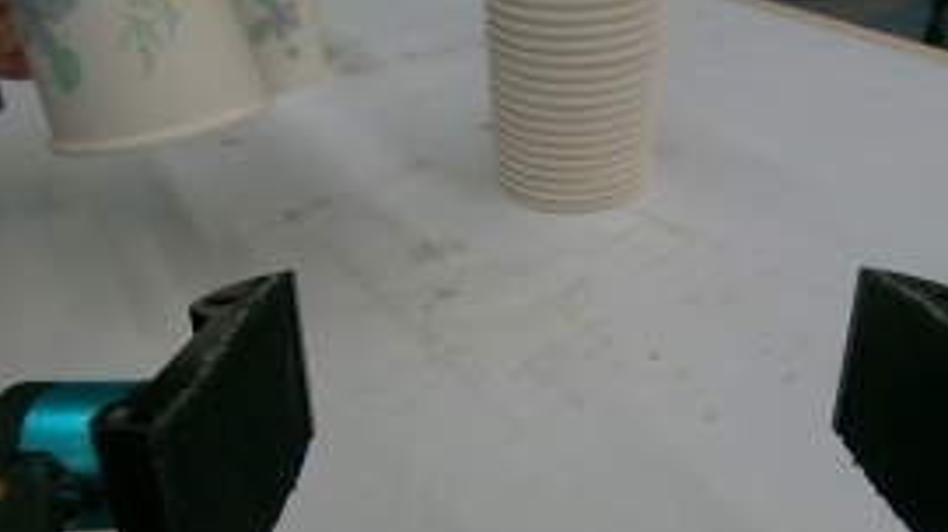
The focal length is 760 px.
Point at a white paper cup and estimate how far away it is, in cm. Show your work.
Position in the image: (124, 19)
Edges: (32, 64), (229, 4)
Apparent span = sqrt((229 - 32)^2 + (64 - 4)^2) = 206 px
Real span: about 5.9 cm
Depth = focal length * real span / apparent span = 760 * 5.9 / 206 = 21.8 cm
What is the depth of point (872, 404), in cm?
10.1
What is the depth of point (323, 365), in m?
0.264
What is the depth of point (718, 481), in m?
0.218
